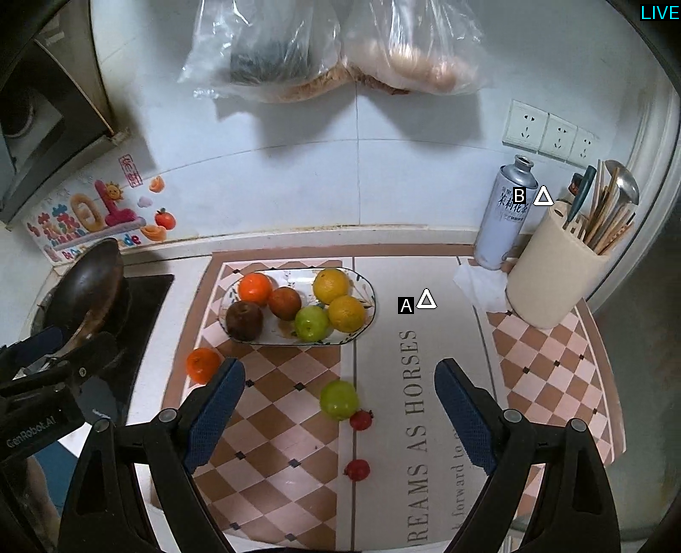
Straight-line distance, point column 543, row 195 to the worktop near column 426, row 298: 0.37 m.
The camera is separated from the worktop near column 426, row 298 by 0.47 m.
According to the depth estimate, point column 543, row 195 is 0.42 m from the camera.
